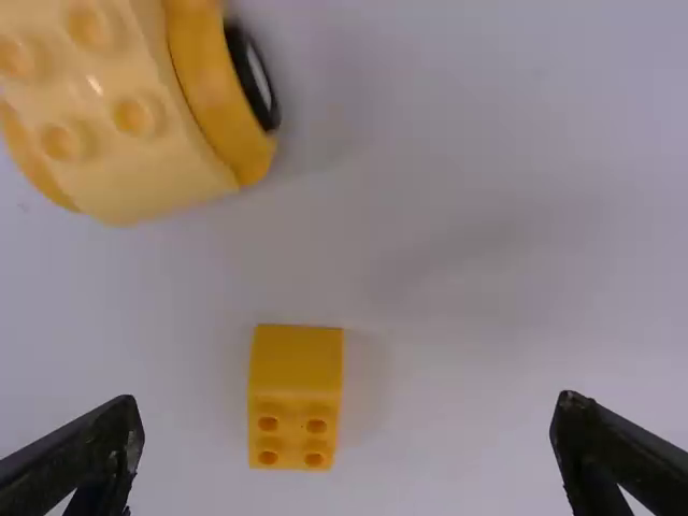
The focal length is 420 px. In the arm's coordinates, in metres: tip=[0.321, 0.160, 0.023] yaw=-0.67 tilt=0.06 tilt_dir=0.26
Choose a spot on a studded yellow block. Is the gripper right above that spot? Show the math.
Studded yellow block: at (295, 378)
Spot straight below the gripper: (342, 292)
Offset right in the image ≈ -0.018 m
Offset up in the image ≈ -0.023 m
Image right, in the arm's axes = (cos(yaw), sin(yaw)) = (cos(-0.67), sin(-0.67)) = (0.784, -0.621)
Image up, in the arm's axes = (-sin(yaw), cos(yaw)) = (0.621, 0.784)
Move = offset right × image right + offset up × image up = -0.018 × (0.784, -0.621) + (-0.023) × (0.621, 0.784) = (-0.028, -0.007) m
Target = tip + move = (0.321, 0.160) + (-0.028, -0.007) = (0.293, 0.153) m
Length of the move = √((-0.028)² + (-0.007)²) = 0.029 m
Lined up (within 0.02 m)? 0.029 ≥ 0.02, so no
